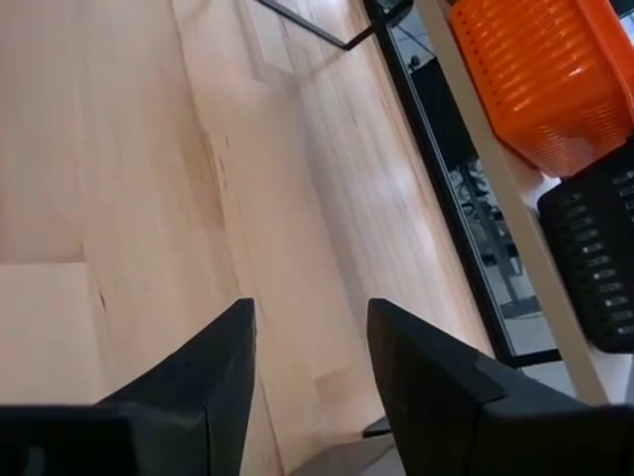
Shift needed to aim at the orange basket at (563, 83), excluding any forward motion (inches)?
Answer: Go 5.2 in to the right and 2.1 in up.
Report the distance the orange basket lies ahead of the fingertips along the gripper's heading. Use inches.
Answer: Approximately 5.1 in.
